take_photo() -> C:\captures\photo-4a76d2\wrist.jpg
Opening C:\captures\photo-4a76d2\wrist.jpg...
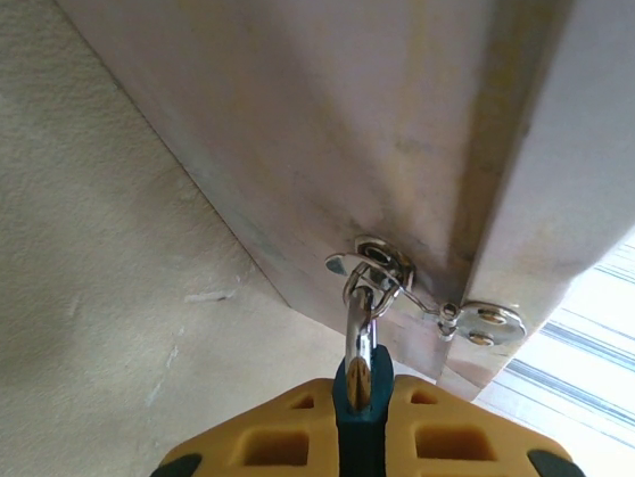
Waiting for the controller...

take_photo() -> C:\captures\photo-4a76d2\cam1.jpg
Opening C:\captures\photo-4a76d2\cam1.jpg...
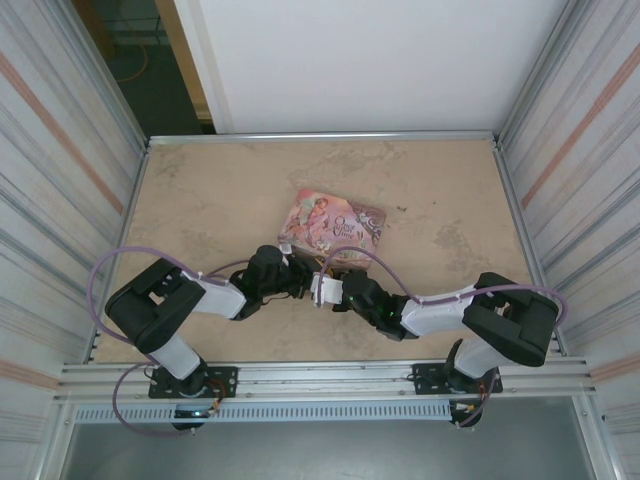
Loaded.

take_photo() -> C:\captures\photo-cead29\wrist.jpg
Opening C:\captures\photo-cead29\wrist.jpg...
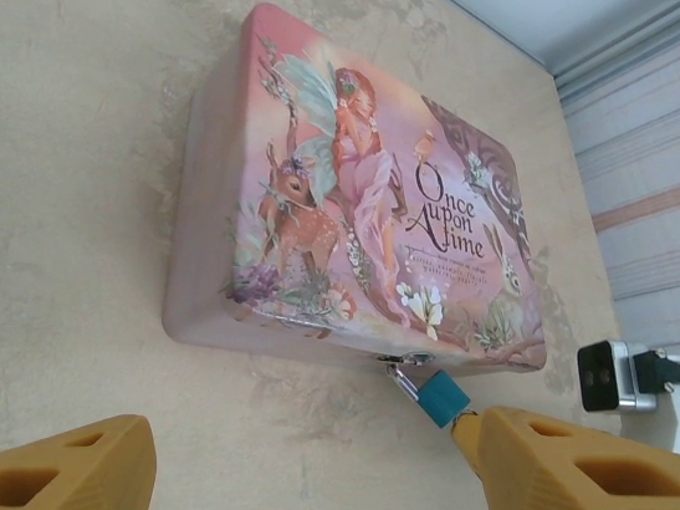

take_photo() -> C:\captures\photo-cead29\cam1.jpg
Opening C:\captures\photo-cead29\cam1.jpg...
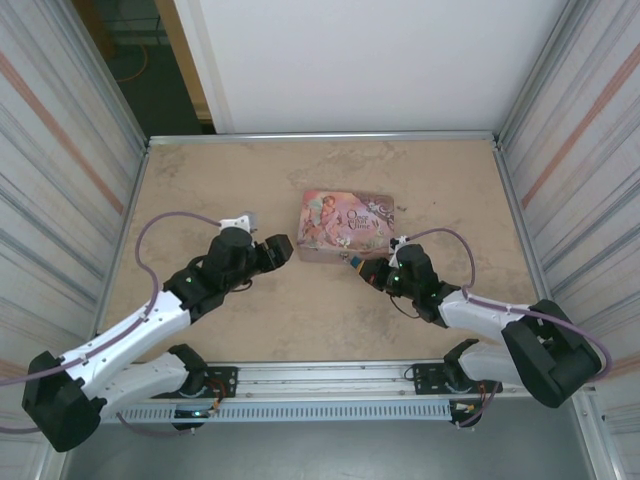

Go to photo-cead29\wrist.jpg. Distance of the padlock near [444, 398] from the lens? about 281 mm
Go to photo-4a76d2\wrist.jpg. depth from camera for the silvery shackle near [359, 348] about 77 mm
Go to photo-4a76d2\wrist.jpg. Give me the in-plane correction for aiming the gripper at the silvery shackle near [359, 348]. left: 0 mm; up: 21 mm
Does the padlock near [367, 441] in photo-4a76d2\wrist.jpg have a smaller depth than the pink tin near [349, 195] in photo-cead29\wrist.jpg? yes
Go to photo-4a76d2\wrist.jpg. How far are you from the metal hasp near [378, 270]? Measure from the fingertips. about 31 mm
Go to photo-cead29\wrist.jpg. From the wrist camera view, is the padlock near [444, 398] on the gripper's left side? no
